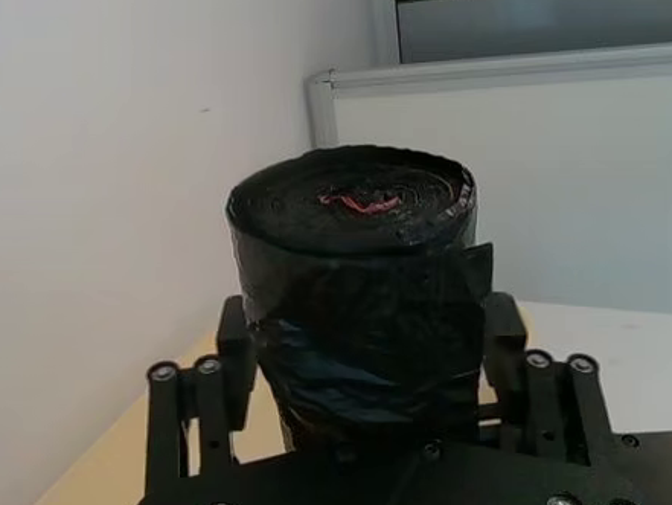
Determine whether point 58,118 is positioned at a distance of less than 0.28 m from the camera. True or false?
false
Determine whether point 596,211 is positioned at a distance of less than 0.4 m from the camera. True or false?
false
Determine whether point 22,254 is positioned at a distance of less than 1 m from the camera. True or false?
true
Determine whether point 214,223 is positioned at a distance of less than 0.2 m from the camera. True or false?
false
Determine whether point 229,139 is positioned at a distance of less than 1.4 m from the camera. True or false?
true
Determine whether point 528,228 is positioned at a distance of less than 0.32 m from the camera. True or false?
false
